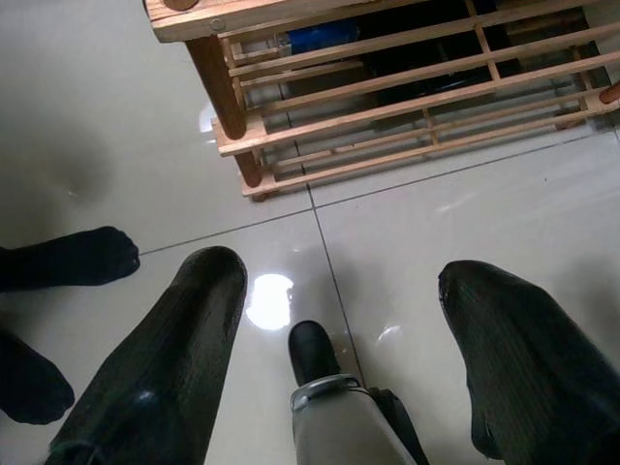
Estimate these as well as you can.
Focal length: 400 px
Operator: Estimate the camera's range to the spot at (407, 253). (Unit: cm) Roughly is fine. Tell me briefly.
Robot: 67 centimeters.
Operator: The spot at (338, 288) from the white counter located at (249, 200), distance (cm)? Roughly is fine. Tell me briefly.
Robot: I can't tell, because I don't see any white counter.
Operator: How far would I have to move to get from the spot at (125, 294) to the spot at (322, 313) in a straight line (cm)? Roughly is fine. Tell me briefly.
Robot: About 32 centimeters, straight-line.
